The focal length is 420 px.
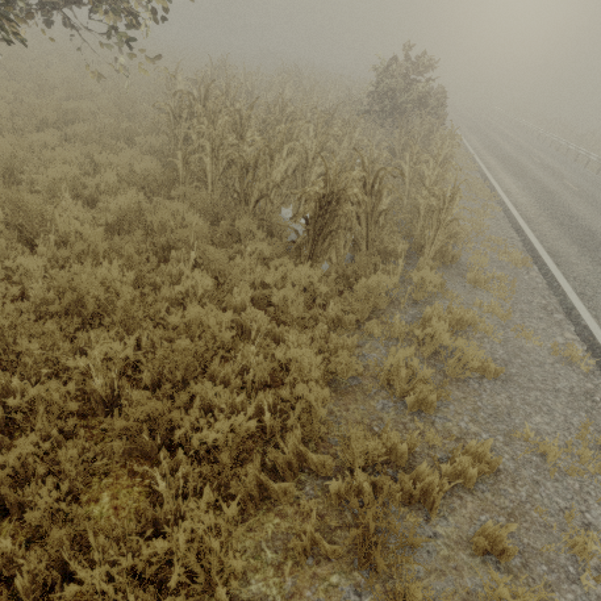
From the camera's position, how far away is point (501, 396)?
4.85 meters

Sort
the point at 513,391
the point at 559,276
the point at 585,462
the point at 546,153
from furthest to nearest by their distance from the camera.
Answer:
the point at 546,153
the point at 559,276
the point at 513,391
the point at 585,462

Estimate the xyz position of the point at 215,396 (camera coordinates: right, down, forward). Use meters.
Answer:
(-0.77, 0.88, 3.82)

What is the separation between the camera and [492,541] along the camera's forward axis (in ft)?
10.2

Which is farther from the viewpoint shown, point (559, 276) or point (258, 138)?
point (559, 276)

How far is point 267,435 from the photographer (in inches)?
155

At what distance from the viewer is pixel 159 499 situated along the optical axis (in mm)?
3061

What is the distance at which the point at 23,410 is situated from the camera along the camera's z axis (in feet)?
12.4

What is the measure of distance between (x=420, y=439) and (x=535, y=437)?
5.27 ft

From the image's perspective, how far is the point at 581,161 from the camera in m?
28.6

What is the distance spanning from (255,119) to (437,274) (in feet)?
19.8

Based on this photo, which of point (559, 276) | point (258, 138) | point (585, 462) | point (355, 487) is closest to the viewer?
point (355, 487)

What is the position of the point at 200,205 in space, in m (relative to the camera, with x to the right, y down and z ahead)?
(-1.73, -1.63, 7.48)

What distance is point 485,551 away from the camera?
3068 millimetres

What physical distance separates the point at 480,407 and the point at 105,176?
6.93 m

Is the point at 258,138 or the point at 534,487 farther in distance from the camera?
the point at 258,138

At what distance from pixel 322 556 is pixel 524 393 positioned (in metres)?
3.33

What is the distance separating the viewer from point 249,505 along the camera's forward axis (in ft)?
10.7

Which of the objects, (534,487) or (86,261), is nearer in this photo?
(534,487)

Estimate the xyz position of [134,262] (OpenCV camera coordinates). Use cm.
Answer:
(-209, -47, 543)

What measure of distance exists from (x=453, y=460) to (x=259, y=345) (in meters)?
2.49

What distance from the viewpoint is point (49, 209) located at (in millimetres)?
5946
